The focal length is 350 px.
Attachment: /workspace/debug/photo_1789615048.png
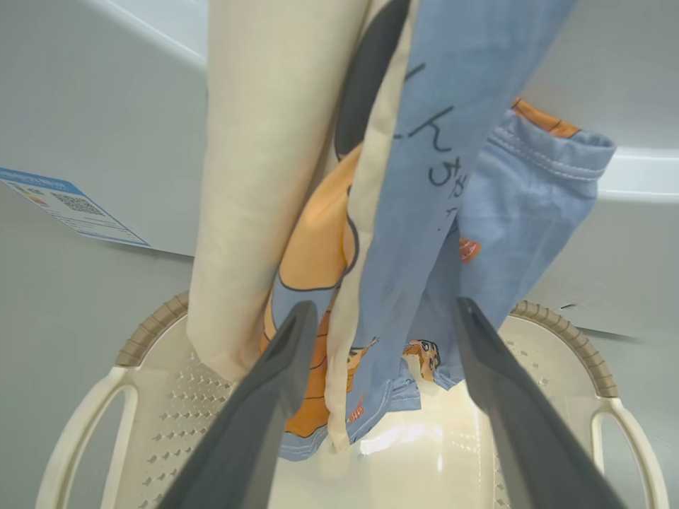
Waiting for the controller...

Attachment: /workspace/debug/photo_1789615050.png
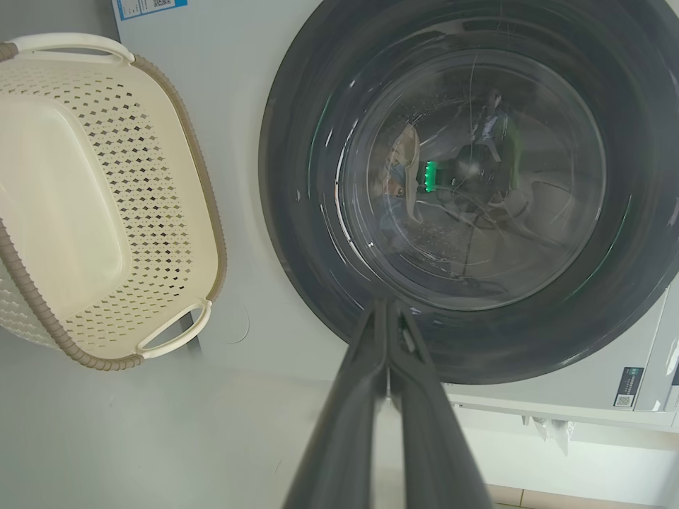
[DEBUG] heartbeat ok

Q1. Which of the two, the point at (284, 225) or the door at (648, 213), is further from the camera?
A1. The point at (284, 225) is deeper.

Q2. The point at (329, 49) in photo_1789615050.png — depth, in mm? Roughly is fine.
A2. Roughly 290 millimetres.

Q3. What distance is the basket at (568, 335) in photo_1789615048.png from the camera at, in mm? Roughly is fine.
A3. That's 199 millimetres.

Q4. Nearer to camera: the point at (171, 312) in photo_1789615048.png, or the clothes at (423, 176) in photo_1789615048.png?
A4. The clothes at (423, 176) in photo_1789615048.png is closer.

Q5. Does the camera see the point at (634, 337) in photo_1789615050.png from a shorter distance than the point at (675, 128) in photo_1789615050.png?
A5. no

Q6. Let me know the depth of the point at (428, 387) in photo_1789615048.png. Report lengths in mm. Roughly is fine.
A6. 275 millimetres, roughly.

